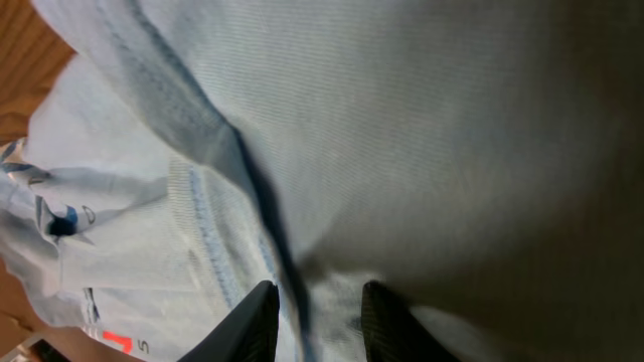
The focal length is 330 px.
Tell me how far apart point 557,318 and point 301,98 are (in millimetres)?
87

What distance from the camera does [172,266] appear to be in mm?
164

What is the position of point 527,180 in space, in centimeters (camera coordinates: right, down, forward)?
(4.6, 0.0, 7.2)

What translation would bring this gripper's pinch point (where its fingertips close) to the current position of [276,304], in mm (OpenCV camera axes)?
(-13, 3, 3)

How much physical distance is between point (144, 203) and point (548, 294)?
163mm

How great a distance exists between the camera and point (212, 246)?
0.135m

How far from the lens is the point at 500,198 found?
76 millimetres

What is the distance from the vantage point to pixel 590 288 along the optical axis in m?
0.074

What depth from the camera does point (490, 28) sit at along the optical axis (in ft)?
0.210

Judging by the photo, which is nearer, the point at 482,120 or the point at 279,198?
the point at 482,120

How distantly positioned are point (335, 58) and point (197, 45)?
0.047 m

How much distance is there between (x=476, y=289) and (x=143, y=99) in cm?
12.4

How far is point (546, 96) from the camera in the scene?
0.065m

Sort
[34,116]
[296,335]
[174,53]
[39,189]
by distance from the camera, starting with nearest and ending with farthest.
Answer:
[174,53], [296,335], [34,116], [39,189]

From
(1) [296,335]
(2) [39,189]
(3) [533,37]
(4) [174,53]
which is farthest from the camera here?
(2) [39,189]

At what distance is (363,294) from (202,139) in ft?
0.246

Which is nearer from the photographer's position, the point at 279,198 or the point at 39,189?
the point at 279,198

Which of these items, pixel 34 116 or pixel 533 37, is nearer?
pixel 533 37

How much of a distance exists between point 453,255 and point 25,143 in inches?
8.88

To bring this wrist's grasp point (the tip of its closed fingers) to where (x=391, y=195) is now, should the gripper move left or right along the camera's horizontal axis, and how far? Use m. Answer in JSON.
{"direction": "right", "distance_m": 0.020}

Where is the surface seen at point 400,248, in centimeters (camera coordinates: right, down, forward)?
(2.3, 2.0, 9.4)

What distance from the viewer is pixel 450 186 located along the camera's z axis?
0.267ft

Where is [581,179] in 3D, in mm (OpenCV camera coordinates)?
(54, 0, 67)

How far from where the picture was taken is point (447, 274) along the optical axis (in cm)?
8.9

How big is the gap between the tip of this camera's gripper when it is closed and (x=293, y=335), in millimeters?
49

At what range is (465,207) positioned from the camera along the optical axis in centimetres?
8.1

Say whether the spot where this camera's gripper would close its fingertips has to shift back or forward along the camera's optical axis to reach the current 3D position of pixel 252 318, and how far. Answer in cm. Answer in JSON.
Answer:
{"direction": "back", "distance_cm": 2.4}
